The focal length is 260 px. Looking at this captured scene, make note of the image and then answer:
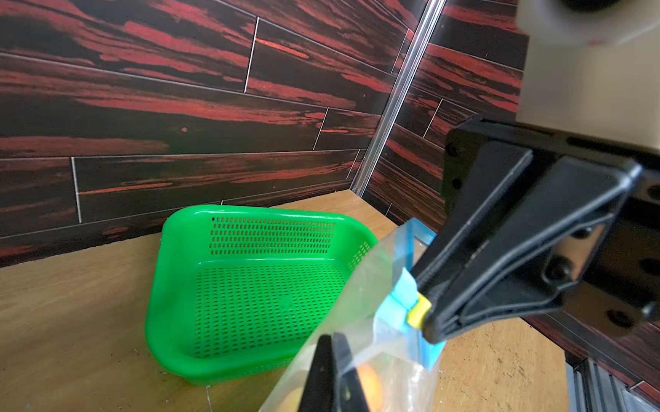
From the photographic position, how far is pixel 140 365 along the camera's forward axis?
307 millimetres

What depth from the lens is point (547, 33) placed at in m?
0.082

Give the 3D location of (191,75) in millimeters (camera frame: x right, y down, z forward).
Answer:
(-206, -182, 374)

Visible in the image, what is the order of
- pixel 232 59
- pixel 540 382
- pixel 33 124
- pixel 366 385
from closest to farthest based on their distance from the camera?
pixel 366 385
pixel 33 124
pixel 232 59
pixel 540 382

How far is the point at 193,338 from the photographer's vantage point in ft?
1.125

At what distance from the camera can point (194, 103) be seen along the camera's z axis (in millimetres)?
399

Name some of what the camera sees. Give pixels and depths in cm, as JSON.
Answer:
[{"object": "blue zipper strip", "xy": [403, 289], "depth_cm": 9.5}, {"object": "green basket", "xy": [158, 325], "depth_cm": 25.5}]

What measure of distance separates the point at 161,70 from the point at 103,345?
0.336m

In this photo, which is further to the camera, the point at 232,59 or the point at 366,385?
the point at 232,59

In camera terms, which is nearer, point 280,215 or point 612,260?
point 612,260

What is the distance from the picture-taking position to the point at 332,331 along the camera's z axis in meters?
0.096

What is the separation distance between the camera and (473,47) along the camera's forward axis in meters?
0.659

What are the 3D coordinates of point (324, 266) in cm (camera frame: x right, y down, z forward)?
(-1.2, 11.9, 54.4)

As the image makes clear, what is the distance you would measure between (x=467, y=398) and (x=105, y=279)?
0.586m

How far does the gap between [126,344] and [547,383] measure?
28.57 inches

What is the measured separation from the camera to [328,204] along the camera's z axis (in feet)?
2.572

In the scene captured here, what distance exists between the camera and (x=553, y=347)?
1.995ft
